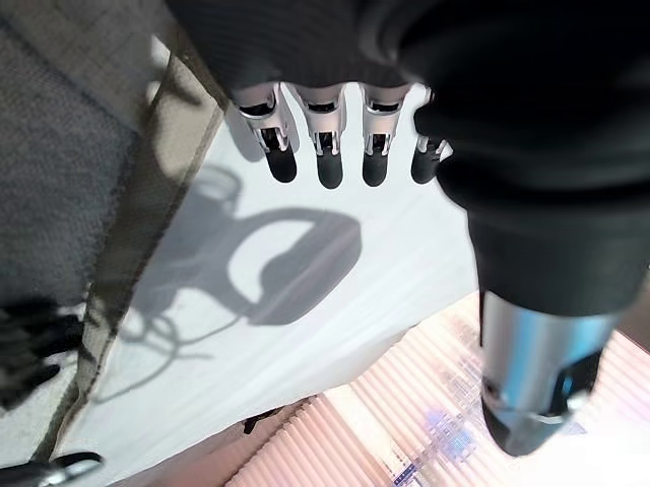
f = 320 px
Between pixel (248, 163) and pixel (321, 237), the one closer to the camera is pixel (248, 163).
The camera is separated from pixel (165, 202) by 20 cm.
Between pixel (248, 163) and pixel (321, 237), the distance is 12 cm.
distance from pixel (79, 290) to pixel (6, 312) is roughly 4 cm
